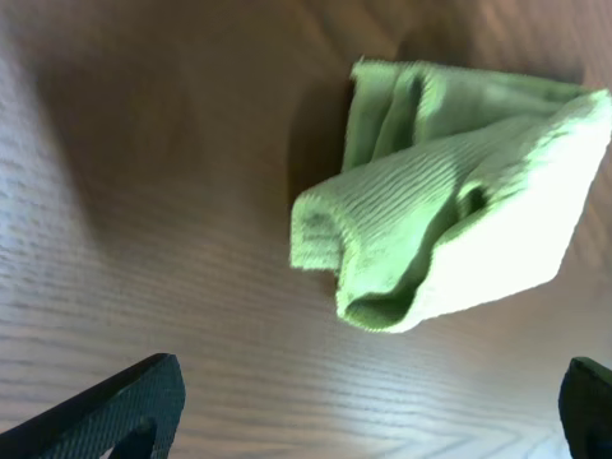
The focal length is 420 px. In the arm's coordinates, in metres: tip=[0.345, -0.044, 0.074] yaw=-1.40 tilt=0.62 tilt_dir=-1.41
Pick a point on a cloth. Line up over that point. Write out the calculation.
Cloth: at (453, 242)
Going straight down, the gripper lands at: (233, 235)
Error right in the picture ≈ 0.063 m
Error up in the picture ≈ 0.000 m
Picture right, in the arm's axes = (cos(yaw), sin(yaw)) = (cos(-1.40), sin(-1.40)) = (0.170, -0.985)
Picture up, in the arm's axes = (-sin(yaw), cos(yaw)) = (0.985, 0.170)
Move = error right · picture right + error up · picture up = 0.063 · (0.170, -0.985) + 0.000 · (0.985, 0.170) = (0.011, -0.062) m
Goal = tip + move = (0.345, -0.044) + (0.011, -0.062) = (0.356, -0.106) m
Length of the move = √(0.011² + (-0.062)²) = 0.063 m
Already lined up (within 0.02 m)? 0.063 ≥ 0.02, so no
